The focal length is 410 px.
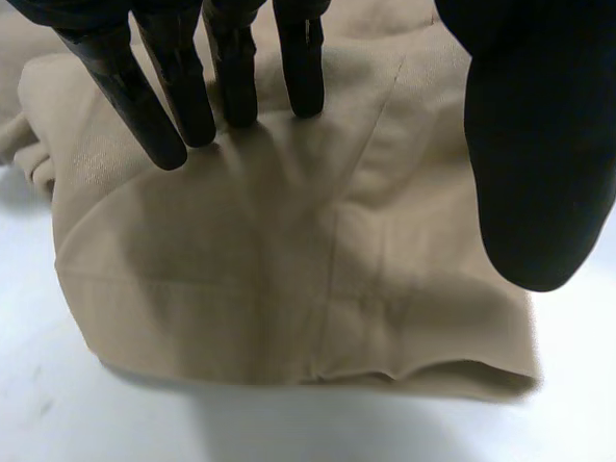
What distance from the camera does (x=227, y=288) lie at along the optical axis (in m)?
0.18

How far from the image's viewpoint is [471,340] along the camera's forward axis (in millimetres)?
160

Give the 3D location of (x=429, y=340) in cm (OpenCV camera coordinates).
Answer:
(4.8, 4.4, 16.1)

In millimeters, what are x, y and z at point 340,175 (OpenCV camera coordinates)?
(13, -21, 158)

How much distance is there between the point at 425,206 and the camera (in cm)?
16.4

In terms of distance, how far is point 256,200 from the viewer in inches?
6.84

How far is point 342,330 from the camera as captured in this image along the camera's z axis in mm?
163

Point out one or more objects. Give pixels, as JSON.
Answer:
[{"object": "cloth", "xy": [287, 278]}]

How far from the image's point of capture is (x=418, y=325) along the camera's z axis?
16.2cm

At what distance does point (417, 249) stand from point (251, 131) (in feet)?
0.28

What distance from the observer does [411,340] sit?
16.3 cm

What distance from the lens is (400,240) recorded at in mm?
163
